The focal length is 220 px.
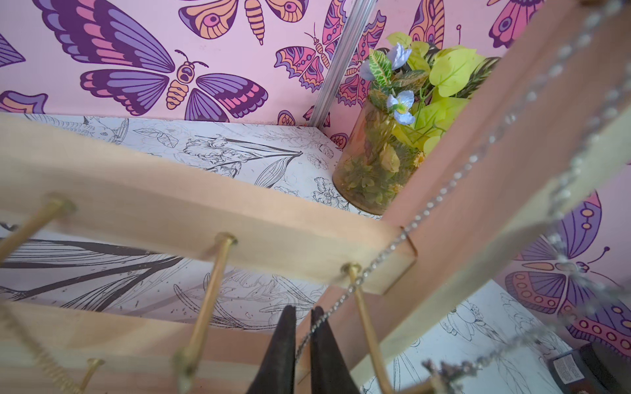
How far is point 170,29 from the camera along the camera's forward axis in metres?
0.370

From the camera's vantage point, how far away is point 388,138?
0.369 meters

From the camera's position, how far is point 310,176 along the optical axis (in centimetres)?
45.6

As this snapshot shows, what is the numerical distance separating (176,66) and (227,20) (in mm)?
124

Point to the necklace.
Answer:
[426, 211]

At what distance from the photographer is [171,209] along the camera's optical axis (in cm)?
6.3

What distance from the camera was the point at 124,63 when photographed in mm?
359

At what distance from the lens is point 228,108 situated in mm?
515

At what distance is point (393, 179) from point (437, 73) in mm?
163

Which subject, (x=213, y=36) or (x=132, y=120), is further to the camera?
(x=213, y=36)

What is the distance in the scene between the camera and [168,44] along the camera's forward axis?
1.247 feet

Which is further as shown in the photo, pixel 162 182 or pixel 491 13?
pixel 491 13

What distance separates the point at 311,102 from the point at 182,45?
1.182 feet

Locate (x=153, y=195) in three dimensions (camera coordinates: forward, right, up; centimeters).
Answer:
(6.0, -4.1, -0.1)

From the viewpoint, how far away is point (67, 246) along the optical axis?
0.201m

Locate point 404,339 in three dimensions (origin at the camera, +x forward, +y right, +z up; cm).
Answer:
(8.3, 3.7, -5.1)

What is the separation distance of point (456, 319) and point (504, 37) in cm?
45.4

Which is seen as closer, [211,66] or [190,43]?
[190,43]

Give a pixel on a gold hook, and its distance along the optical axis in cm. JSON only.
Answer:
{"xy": [354, 272], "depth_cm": 7.5}
